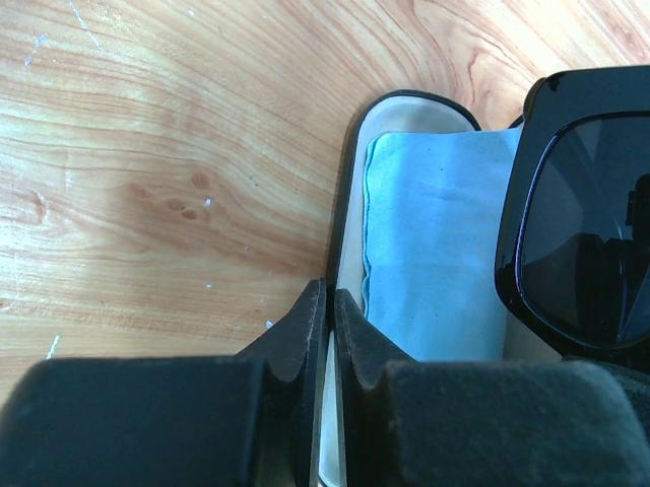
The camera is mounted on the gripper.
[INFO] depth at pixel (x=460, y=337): 175 mm
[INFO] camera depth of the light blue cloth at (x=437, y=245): 170 mm
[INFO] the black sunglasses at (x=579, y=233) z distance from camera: 97 mm
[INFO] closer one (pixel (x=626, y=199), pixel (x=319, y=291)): pixel (x=626, y=199)
